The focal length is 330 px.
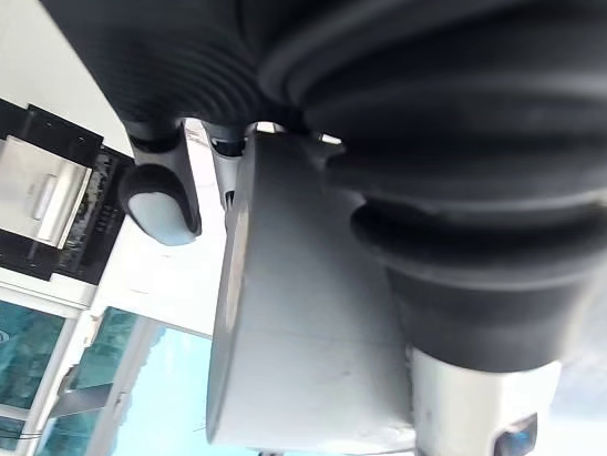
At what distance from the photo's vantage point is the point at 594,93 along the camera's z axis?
4.8cm

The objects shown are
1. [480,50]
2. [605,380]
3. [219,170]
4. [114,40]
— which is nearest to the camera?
[480,50]

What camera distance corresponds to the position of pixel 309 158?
90 millimetres

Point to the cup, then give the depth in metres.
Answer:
(299, 336), 0.080 metres

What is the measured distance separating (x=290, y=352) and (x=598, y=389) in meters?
0.086

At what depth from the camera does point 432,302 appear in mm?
62

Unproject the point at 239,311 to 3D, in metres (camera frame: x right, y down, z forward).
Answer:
(-0.015, 0.020, 0.078)

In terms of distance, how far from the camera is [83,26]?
63mm

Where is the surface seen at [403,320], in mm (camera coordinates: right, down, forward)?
(22, 20, 72)

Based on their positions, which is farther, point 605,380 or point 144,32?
point 605,380

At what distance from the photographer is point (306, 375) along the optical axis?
81 millimetres

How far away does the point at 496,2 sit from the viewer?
4.4cm

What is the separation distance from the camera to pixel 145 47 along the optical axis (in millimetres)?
68

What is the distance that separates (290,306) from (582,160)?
61mm

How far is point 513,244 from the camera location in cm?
5.3

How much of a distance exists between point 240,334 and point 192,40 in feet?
0.204

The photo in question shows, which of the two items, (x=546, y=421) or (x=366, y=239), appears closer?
(x=366, y=239)

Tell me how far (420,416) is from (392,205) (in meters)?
0.051
